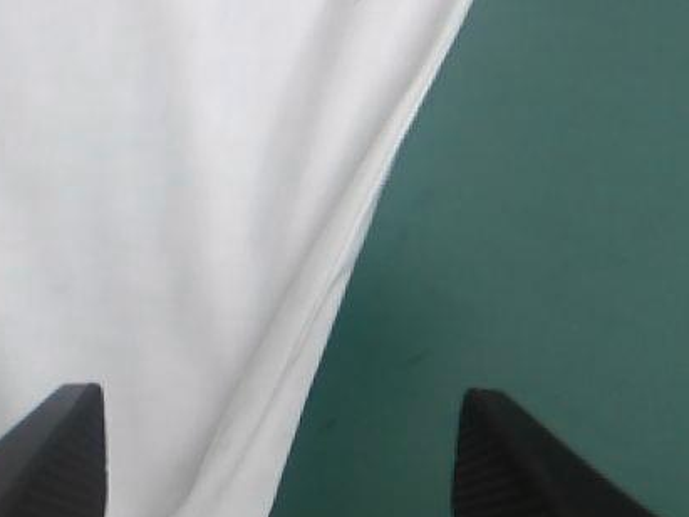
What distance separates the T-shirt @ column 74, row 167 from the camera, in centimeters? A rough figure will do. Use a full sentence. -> The z-distance from the camera to the T-shirt @ column 74, row 167 is 24 cm.
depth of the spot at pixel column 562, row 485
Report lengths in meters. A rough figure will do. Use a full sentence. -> The z-distance from the camera to the spot at pixel column 562, row 485 is 0.09 m.
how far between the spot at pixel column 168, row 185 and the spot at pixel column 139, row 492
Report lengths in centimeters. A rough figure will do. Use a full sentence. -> In the real scene, the spot at pixel column 168, row 185 and the spot at pixel column 139, row 492 are separated by 9 cm, point to point.
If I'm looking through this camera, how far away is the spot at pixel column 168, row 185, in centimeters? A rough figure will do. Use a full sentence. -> The spot at pixel column 168, row 185 lies at roughly 24 cm from the camera.
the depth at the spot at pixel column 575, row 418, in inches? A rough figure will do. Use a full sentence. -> The spot at pixel column 575, row 418 lies at roughly 10 in from the camera.
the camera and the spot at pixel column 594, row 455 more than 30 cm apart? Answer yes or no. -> No.
